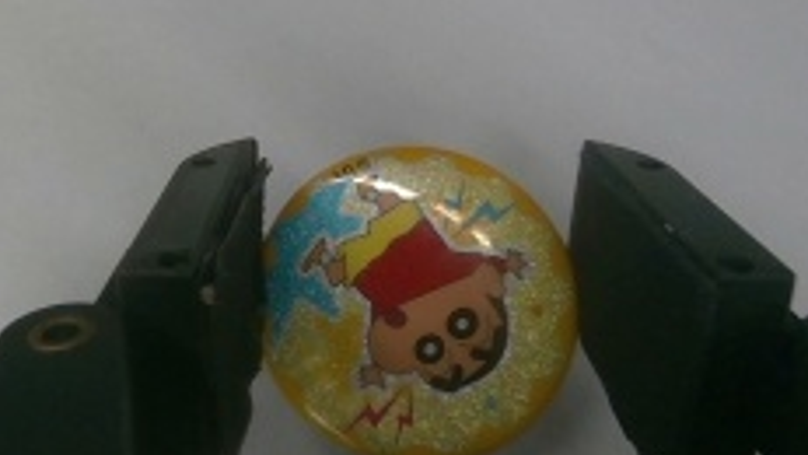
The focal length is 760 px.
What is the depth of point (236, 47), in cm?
14.9
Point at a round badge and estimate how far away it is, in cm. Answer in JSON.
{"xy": [421, 337], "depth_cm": 8.6}
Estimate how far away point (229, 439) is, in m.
0.08
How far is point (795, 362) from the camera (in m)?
0.07
